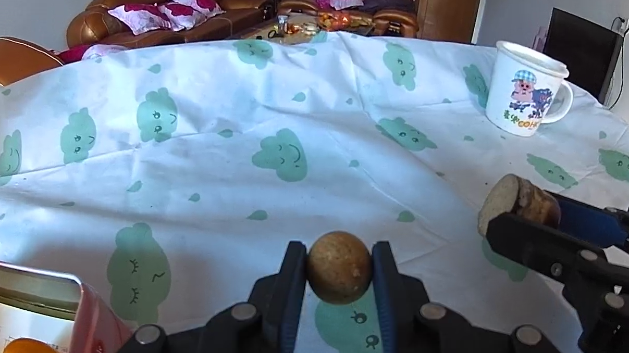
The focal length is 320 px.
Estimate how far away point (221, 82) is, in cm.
29.9
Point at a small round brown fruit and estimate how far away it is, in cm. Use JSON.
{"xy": [340, 266], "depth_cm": 10.5}
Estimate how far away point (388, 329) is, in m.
0.076
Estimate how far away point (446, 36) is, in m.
3.927
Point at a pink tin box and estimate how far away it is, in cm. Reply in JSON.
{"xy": [87, 330], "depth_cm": 8.6}
